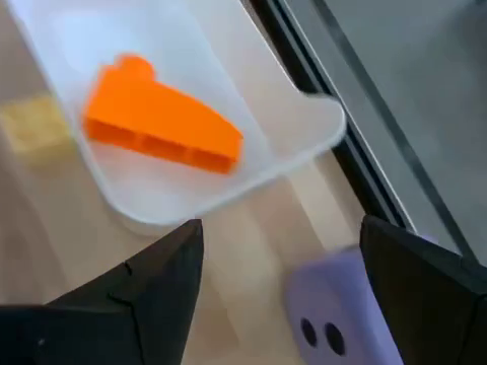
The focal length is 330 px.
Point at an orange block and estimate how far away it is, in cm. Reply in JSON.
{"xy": [163, 124], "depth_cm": 20.0}
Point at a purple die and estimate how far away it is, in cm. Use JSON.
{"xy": [336, 299], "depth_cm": 16.4}
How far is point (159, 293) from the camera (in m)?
0.069
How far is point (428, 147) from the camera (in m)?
1.588
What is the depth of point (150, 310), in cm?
6.5
